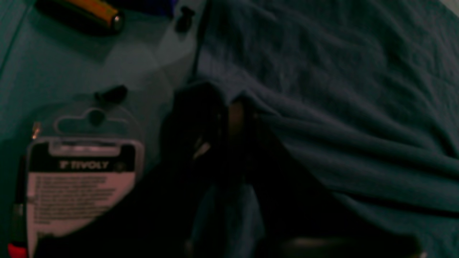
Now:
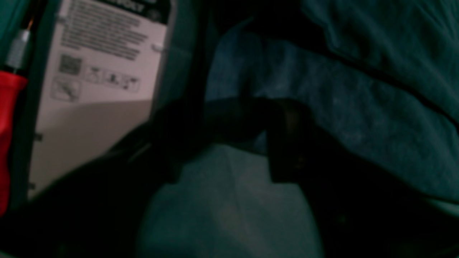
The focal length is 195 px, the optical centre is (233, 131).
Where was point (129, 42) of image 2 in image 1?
[97, 201]
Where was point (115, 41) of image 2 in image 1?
[83, 204]
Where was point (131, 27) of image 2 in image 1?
[98, 185]
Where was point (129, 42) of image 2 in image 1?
[97, 200]
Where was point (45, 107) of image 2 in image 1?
out of view
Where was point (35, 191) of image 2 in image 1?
out of view
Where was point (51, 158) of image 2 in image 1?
out of view
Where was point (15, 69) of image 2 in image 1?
moved
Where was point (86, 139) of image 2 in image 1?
out of view
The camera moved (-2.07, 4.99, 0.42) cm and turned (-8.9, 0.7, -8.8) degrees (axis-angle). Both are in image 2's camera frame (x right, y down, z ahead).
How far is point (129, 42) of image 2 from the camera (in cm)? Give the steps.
Match in image 1: (97, 201)
Lens distortion: small
With the camera's turn undone = (97, 201) rotated by (8.9, -0.7, 8.8) degrees = (92, 148)
Parallax in y = 148 - 42 = 106 px
Pixels from centre = 148 - 131 = 17 px
Depth = (focal length * move down - pixels from centre * move ahead) / parallax = (195 * 4.99 - 17 * 0.42) / 106 = (973.05 - 7.14) / 106 = 965.91 / 106 = 9.1 cm
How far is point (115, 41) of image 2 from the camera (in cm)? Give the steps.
Match in image 1: (83, 204)
Lens distortion: small
With the camera's turn undone = (83, 204) rotated by (8.9, -0.7, 8.8) degrees = (78, 149)
Parallax in y = 149 - 41 = 108 px
Pixels from centre = 149 - 131 = 18 px
Depth = (focal length * move down - pixels from centre * move ahead) / parallax = (195 * 4.99 - 18 * 0.42) / 108 = (973.05 - 7.56) / 108 = 965.49 / 108 = 8.9 cm
